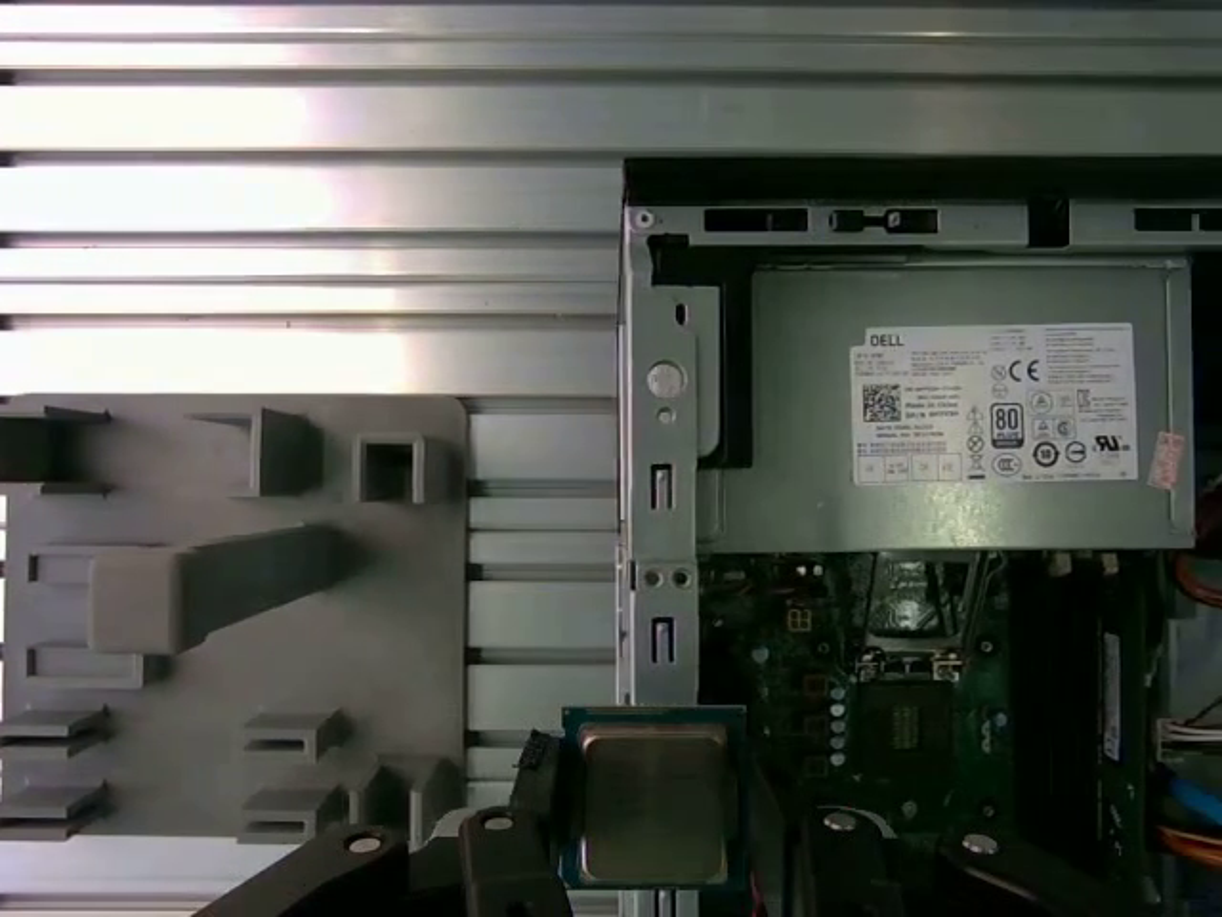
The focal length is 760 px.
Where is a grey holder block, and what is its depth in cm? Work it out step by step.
Pixel: (35, 734)
Edges: (52, 710), (54, 758)
Apparent size = √((54 - 52)² + (758 - 710)²) = 48 px
Actual size ≈ 2.1 cm
Distance = focal length · actual size / apparent size = 760 · 2.1 / 48 = 33.2 cm
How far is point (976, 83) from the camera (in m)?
0.363
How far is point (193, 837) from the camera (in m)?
0.353
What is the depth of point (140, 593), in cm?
21.4
